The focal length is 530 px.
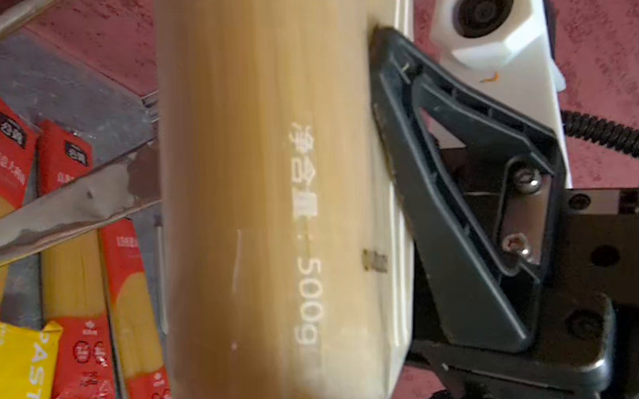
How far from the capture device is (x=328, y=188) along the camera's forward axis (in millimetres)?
88

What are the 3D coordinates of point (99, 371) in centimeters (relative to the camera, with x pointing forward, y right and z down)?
(51.0, -22.6, 16.6)

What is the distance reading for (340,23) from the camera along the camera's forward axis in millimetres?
105

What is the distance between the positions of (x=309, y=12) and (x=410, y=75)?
4.3cm

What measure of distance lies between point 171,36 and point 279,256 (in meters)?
0.044

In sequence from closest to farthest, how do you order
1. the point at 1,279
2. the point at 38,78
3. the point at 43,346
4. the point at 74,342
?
the point at 43,346, the point at 1,279, the point at 74,342, the point at 38,78

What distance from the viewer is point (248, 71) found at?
0.087 metres

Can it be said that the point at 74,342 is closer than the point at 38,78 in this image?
Yes

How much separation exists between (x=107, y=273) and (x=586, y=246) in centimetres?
51.9

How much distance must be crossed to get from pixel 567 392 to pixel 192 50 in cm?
12.6

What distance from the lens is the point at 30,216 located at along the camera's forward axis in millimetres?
299

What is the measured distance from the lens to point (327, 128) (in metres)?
0.092

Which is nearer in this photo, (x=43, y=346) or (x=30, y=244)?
(x=30, y=244)

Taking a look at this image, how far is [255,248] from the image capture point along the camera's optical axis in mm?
78

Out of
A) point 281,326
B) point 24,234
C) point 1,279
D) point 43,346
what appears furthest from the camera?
point 1,279

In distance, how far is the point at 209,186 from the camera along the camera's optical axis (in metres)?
0.081

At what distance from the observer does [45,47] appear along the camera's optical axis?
2.064 ft

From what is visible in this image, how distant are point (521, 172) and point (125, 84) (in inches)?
30.44

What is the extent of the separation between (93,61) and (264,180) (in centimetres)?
75.7

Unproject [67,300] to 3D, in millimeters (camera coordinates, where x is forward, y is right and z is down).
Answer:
(495, -255, 96)

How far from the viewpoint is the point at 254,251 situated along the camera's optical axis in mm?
78

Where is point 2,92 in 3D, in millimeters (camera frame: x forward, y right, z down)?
(520, -346, -110)

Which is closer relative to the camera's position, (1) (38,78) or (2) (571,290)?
(2) (571,290)
